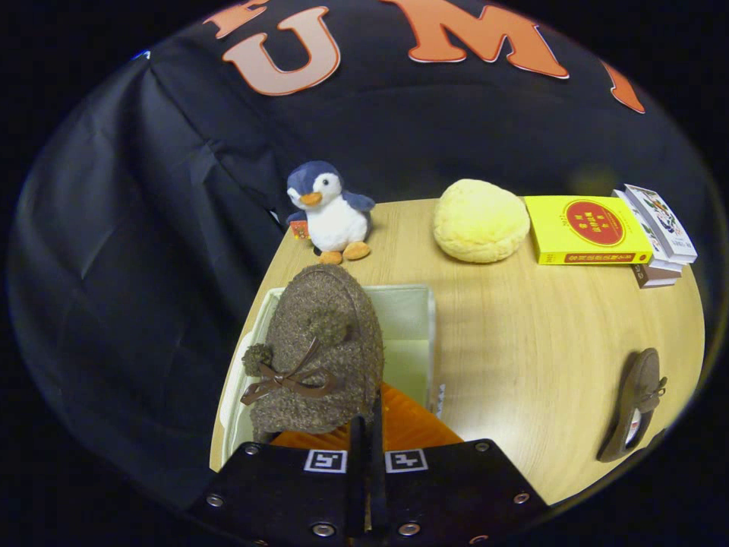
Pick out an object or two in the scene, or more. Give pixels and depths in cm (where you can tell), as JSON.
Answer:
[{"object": "wooden table", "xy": [528, 357], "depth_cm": 29.3}, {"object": "open storage box", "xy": [410, 319]}, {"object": "yellow cushion", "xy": [480, 220], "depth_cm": 34.6}, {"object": "brown fuzzy shoe", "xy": [319, 349], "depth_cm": 11.7}, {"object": "plush penguin", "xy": [330, 213], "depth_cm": 45.9}]

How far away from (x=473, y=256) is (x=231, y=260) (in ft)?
2.65

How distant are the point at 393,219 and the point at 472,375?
0.41 meters

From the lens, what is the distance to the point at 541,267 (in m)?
0.37

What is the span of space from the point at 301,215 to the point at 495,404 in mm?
522

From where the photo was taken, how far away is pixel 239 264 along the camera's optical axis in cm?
86.7

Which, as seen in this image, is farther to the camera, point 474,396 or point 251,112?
point 251,112

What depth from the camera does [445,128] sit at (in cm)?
46.3

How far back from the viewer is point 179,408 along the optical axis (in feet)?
1.69

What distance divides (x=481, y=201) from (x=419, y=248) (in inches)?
6.75

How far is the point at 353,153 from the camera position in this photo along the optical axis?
24.08 inches

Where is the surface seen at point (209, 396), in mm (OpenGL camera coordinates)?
(-550, -491, -650)

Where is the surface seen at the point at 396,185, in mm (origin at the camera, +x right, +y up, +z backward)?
(88, 287, -668)

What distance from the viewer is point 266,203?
0.86 meters

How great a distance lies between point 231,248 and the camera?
826 mm

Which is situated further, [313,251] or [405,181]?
[405,181]

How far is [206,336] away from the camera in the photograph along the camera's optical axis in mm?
736

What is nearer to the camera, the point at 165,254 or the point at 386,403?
the point at 386,403
